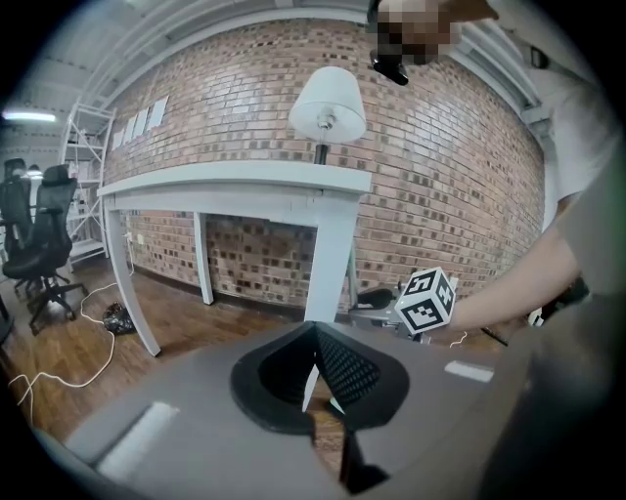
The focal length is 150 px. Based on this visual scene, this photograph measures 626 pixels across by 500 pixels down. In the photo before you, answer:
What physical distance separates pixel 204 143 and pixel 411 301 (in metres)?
1.22

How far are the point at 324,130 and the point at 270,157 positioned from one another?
47.1cm

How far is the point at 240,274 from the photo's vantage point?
35.02 inches

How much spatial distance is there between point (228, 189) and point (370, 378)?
0.835 feet

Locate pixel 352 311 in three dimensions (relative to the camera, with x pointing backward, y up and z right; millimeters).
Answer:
(-296, -131, 88)

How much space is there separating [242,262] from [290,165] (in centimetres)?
83.8

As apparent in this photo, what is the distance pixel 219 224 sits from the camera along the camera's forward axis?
808mm

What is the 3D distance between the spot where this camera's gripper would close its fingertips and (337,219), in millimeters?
127

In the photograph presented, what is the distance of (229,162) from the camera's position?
0.513 feet

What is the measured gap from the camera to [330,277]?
21.3 centimetres

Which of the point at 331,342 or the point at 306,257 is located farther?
the point at 306,257

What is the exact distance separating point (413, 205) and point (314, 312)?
2.787 feet

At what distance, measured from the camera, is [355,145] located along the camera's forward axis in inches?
26.37

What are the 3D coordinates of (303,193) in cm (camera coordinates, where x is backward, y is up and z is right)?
(-18.7, 7.5, -1.0)

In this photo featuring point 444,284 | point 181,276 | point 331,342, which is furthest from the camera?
point 181,276

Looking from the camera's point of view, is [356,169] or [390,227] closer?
[356,169]

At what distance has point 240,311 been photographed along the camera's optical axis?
0.91m

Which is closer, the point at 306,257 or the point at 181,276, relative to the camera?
the point at 306,257

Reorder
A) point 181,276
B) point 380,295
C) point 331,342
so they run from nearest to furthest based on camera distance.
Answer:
point 331,342 → point 380,295 → point 181,276

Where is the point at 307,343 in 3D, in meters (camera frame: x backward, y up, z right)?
(-0.093, -0.065, -0.003)

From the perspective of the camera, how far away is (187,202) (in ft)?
0.67

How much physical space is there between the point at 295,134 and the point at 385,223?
69.7cm

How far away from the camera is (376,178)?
0.71 metres

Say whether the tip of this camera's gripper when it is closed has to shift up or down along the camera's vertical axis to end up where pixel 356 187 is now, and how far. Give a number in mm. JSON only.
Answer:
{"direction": "up", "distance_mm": 124}

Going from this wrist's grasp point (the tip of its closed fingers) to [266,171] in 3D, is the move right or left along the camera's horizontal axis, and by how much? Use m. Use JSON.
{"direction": "left", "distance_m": 0.061}

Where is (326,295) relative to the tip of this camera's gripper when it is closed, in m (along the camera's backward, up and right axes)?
(-0.112, -0.017, 0.015)

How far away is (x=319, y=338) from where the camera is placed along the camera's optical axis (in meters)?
0.10
